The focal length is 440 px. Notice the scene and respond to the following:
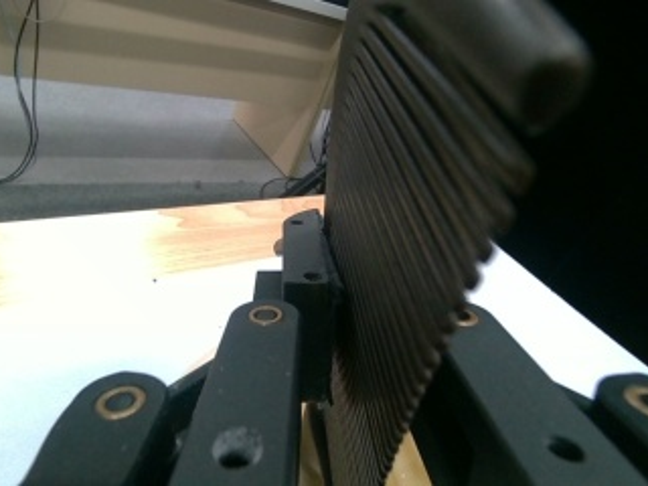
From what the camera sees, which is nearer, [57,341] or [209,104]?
[57,341]

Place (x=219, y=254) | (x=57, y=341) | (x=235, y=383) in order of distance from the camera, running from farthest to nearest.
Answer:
(x=219, y=254) → (x=57, y=341) → (x=235, y=383)

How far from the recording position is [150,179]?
158.2cm

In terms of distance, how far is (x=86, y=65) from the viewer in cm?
123.8

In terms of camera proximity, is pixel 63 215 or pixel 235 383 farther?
pixel 63 215

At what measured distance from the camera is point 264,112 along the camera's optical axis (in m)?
2.032

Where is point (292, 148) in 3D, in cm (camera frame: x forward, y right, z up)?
(190.4, -14.0, 40.8)

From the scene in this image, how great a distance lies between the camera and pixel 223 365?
0.063 meters

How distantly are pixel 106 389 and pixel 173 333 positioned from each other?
22.2 cm

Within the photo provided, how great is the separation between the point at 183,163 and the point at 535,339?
5.259 ft

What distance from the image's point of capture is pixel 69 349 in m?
0.233

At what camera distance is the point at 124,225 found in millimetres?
353

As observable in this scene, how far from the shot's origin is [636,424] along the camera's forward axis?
0.057m

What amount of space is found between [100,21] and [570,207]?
133.4 centimetres

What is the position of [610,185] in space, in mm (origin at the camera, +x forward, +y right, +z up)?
(1022, 632, 128)

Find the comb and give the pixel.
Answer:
(412, 203)

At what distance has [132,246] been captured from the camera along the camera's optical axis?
0.336 meters

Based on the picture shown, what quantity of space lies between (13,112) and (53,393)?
1565 millimetres
